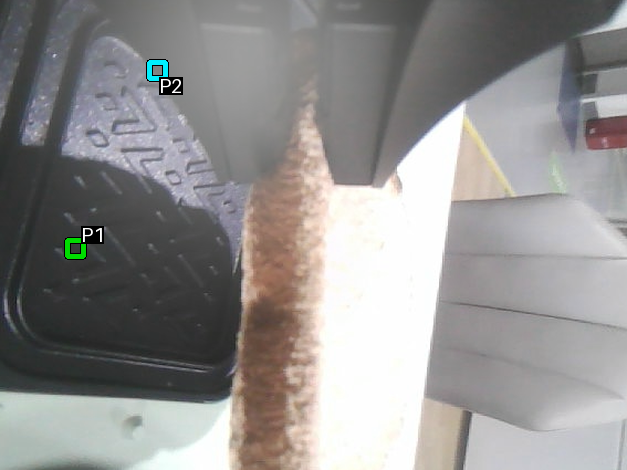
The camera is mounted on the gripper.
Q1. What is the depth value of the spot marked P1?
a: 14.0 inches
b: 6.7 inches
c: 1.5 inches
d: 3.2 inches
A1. b: 6.7 inches

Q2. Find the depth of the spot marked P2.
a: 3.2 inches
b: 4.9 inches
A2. a: 3.2 inches

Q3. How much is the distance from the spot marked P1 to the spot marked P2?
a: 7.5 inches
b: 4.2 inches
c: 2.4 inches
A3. b: 4.2 inches

